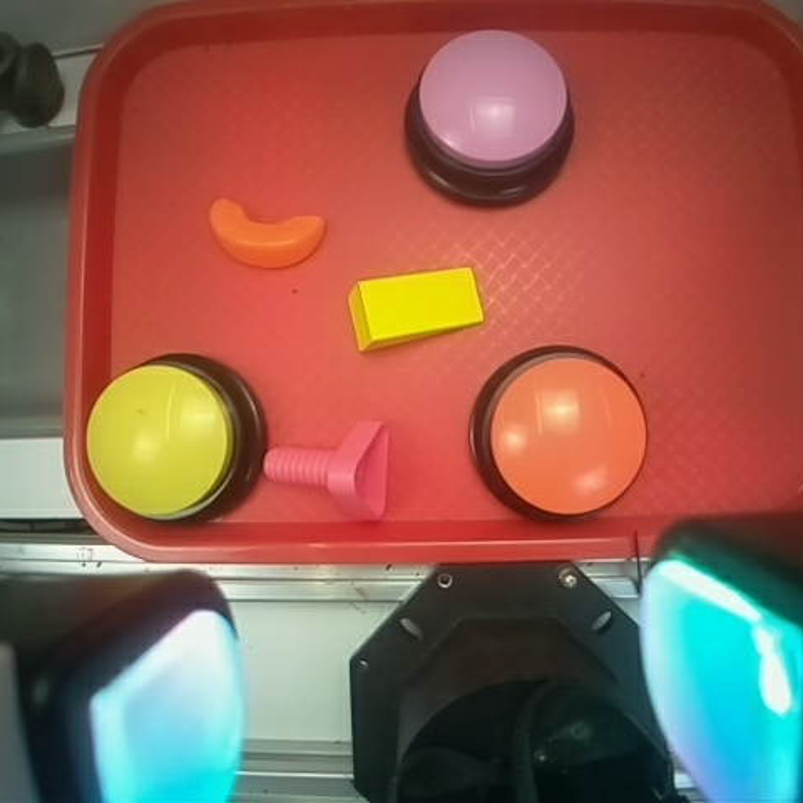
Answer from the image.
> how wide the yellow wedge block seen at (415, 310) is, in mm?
approximately 31 millimeters
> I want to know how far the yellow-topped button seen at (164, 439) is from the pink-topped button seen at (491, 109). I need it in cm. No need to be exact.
approximately 22 centimeters
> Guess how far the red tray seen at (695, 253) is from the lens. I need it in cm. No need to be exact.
approximately 29 centimeters
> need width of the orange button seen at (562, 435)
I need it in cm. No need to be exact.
approximately 8 centimeters
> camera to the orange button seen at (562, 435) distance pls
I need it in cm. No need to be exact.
approximately 25 centimeters
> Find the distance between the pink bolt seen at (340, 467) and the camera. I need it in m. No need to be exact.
approximately 0.25 meters
